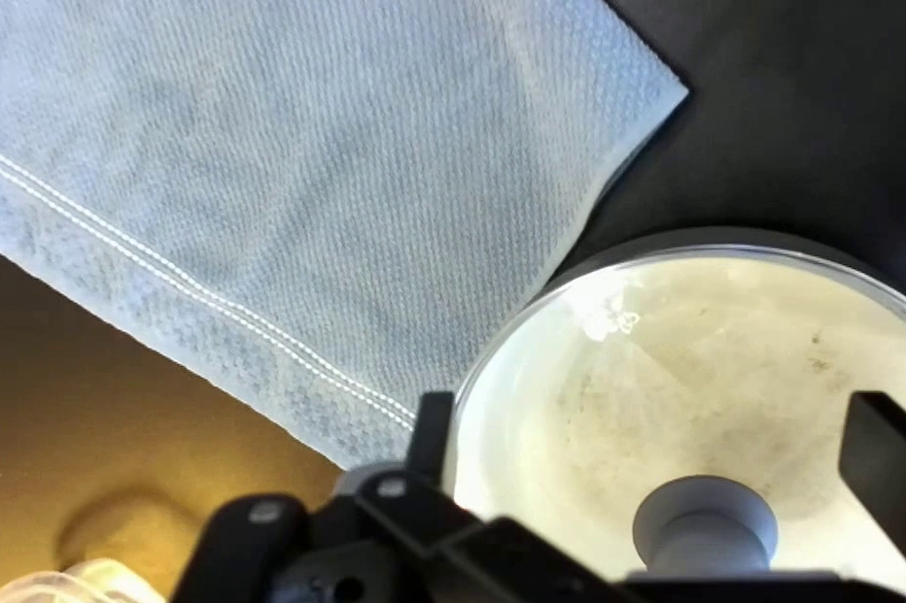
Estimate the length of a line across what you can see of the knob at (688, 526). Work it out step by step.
True size ≈ 6.4 cm
Edge pixels: (633, 526), (777, 526)
Apparent size = 777 − 633 = 144 px
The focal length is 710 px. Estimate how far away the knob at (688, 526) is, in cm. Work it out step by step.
Depth = focal length × true size / apparent size = 710 × 6.4 / 144 = 31.6 cm
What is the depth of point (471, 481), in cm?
42.4
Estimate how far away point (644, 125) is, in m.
0.323
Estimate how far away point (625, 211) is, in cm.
37.5
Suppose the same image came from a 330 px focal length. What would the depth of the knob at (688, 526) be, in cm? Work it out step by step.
Depth = focal length × true size / apparent size = 330 × 6.4 / 144 = 14.7 cm
